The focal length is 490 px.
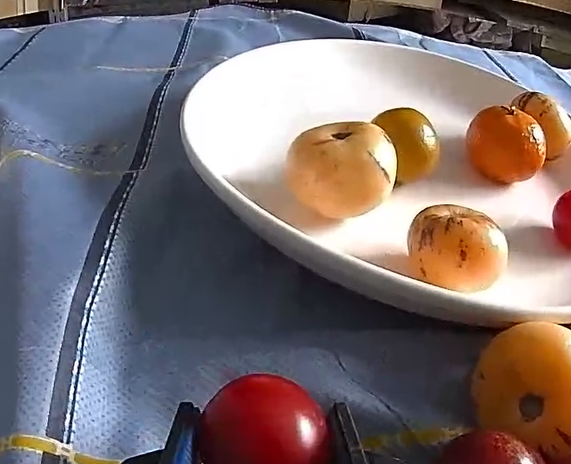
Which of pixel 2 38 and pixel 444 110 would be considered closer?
pixel 444 110

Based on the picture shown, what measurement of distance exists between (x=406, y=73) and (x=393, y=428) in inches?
10.51

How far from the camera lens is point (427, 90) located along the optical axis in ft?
1.10

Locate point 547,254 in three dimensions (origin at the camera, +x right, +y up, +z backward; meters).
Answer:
(0.128, -0.008, -0.217)

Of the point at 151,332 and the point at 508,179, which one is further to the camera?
the point at 508,179

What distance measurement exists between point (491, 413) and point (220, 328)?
0.318ft

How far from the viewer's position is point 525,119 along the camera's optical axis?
0.802 feet

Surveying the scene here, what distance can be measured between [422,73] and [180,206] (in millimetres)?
213

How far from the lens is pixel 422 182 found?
0.832ft

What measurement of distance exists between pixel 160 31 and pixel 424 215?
14.58 inches

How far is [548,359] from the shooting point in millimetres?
130

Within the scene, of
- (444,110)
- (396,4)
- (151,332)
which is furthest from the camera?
(396,4)

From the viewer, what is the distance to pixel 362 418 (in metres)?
0.15

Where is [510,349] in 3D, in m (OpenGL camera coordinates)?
(0.069, -0.034, -0.137)

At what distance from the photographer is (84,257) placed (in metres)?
0.19

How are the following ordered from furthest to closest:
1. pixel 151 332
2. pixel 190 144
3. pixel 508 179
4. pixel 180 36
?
pixel 180 36 → pixel 508 179 → pixel 190 144 → pixel 151 332

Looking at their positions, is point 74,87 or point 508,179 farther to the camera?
point 74,87

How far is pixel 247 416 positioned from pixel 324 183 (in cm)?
11.5

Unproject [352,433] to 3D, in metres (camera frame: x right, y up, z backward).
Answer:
(0.015, -0.044, -0.102)

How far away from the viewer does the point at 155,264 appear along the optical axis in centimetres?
19.4

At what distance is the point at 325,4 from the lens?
4.138ft

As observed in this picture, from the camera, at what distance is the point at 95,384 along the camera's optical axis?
149 mm

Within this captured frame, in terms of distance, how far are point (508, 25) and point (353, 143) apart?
4.517 ft
